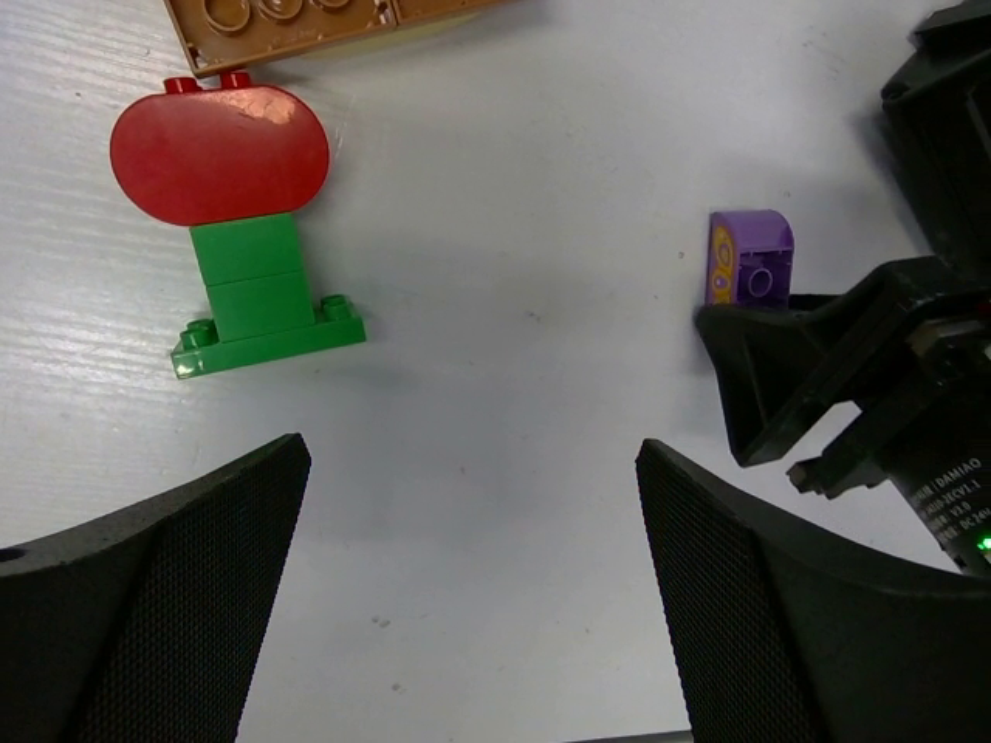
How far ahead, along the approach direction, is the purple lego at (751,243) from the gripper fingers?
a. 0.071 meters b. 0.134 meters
b.
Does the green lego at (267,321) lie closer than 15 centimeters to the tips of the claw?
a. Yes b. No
a.
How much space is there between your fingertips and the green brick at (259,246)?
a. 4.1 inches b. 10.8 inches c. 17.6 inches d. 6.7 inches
a.
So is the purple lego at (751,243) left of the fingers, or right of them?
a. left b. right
b.
